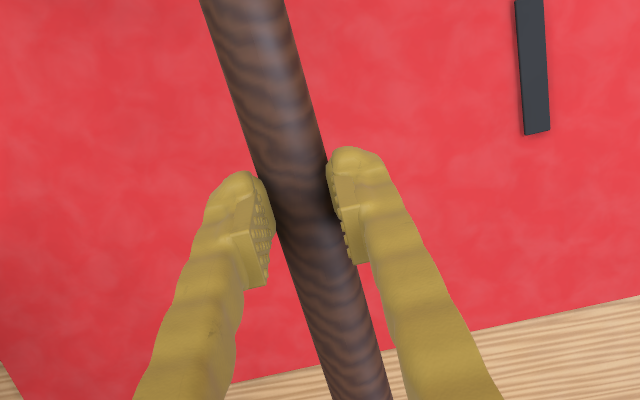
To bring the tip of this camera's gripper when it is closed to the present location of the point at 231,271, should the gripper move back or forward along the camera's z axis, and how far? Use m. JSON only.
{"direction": "back", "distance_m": 0.046}

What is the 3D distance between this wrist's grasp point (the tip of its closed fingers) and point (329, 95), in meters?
0.421

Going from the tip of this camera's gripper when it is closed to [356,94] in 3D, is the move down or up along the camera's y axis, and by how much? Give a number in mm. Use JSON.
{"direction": "up", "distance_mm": 116}

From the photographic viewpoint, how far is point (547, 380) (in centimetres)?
76.4

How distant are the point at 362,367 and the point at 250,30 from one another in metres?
0.125

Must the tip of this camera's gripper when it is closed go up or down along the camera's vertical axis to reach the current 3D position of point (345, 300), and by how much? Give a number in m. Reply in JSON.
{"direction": "down", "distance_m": 0.036}

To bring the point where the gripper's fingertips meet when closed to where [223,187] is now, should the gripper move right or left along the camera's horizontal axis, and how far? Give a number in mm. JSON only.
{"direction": "left", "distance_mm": 24}

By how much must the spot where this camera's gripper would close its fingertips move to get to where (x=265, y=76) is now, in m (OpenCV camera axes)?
(-0.009, -0.035, -0.023)

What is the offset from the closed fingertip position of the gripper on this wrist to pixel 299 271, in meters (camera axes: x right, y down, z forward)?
(0.000, 0.025, 0.006)

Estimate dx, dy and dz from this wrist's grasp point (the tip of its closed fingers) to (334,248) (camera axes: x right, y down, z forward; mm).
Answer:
(11, 17, 2)

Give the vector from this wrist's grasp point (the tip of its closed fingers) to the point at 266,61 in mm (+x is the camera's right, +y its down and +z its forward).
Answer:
(-9, -39, -24)

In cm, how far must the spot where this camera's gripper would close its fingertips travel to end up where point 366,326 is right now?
5.6

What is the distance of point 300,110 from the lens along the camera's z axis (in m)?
0.158

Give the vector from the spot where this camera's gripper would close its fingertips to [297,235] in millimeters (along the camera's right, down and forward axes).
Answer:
(-1, 13, -2)

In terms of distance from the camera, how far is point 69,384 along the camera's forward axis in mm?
716

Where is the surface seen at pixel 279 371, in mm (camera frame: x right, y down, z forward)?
(-56, 238, 725)

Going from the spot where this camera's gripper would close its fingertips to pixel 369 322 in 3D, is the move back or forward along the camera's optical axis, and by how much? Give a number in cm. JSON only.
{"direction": "forward", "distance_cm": 2.1}

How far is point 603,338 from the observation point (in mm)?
738
